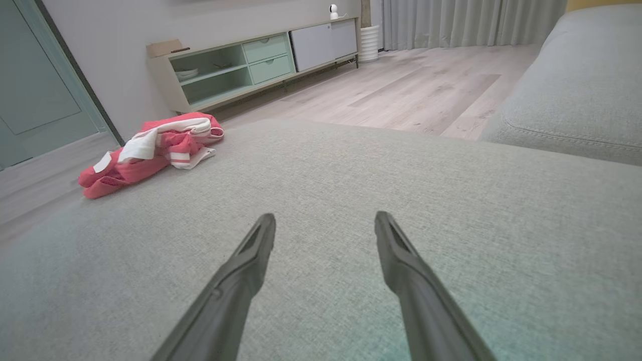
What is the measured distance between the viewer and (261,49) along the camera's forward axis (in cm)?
187.6

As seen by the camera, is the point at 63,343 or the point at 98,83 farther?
the point at 98,83

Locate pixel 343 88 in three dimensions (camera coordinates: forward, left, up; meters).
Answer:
(2.076, -0.189, 0.941)

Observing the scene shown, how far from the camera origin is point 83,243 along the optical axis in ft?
0.78

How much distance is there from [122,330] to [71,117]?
3.22 meters

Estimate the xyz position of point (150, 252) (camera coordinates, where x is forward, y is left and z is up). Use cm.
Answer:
(19.9, 13.9, -4.3)

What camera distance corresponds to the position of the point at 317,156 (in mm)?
282

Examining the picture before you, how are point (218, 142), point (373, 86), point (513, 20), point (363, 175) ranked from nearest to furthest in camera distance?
point (363, 175) < point (218, 142) < point (373, 86) < point (513, 20)

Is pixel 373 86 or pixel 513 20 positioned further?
pixel 513 20

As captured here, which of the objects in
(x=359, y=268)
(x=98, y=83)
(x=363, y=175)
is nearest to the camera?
(x=359, y=268)

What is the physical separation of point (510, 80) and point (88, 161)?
2.94 m

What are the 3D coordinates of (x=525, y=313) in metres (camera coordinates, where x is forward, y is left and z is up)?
(0.107, -0.091, -0.050)

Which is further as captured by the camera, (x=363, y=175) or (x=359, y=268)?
(x=363, y=175)

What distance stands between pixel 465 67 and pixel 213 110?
2.19 meters

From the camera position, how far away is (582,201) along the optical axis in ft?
0.51

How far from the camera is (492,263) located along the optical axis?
13.0 centimetres

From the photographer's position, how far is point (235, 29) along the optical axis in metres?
2.03

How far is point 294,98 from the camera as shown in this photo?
82.48 inches

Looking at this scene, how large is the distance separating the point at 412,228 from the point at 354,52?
2953 millimetres

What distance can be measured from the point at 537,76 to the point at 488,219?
1.827 ft

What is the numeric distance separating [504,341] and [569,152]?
1.194 ft

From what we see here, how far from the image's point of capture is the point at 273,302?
13.8cm

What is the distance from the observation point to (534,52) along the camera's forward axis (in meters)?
2.09
